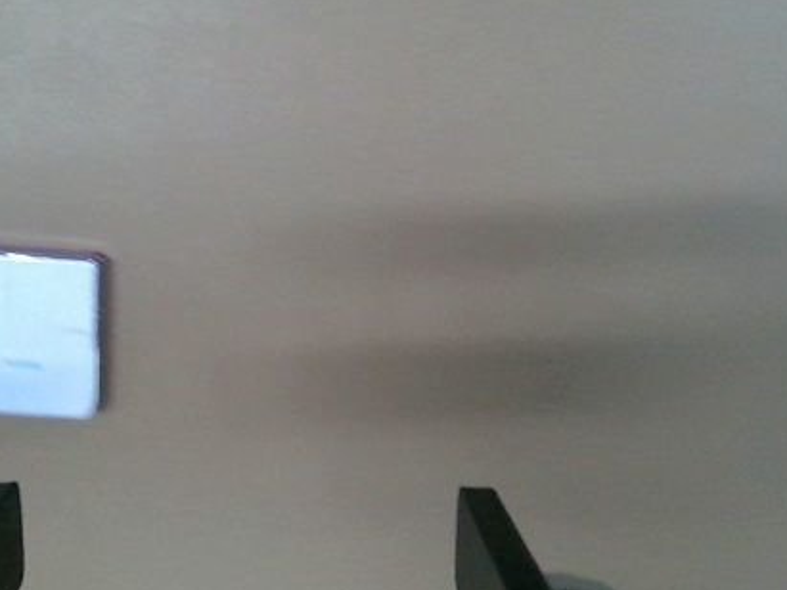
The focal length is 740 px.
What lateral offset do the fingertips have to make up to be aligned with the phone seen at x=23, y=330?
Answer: left: 12.5 centimetres
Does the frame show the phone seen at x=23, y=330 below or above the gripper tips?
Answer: above
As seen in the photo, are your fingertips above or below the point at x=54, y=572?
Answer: above
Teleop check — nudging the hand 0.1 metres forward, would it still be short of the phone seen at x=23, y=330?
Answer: yes
